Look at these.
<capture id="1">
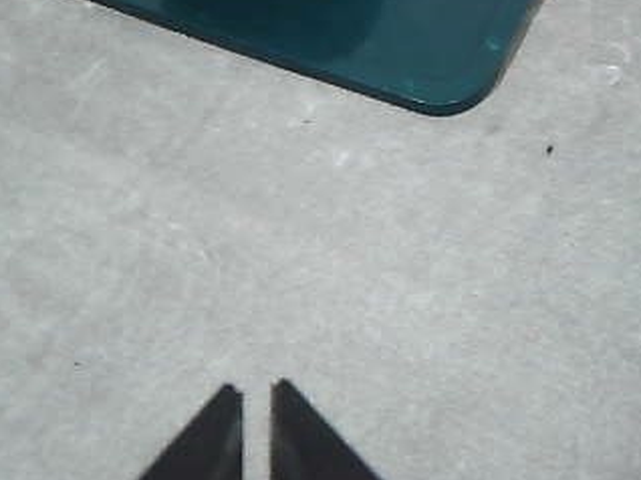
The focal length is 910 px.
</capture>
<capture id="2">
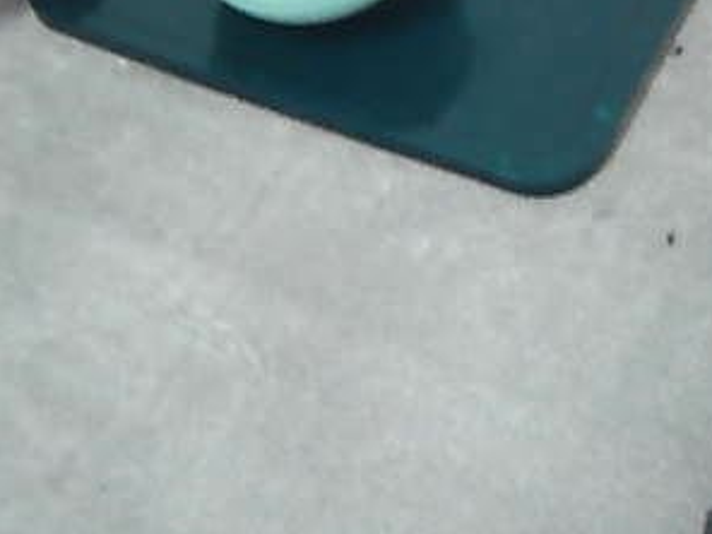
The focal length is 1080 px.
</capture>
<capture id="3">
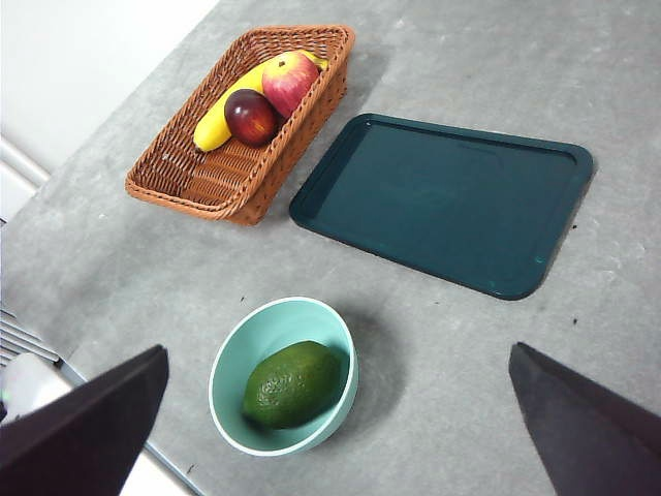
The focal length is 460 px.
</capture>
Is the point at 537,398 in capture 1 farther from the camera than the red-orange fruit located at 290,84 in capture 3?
no
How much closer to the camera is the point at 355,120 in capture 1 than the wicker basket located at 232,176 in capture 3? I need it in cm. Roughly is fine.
17cm
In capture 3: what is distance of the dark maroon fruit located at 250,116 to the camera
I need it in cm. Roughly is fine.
54cm
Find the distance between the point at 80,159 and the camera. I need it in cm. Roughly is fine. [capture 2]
43cm
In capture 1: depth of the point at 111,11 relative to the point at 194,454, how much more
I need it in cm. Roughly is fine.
34cm
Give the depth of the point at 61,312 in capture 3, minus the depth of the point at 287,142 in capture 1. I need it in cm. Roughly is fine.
16cm
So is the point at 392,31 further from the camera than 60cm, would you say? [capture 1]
no
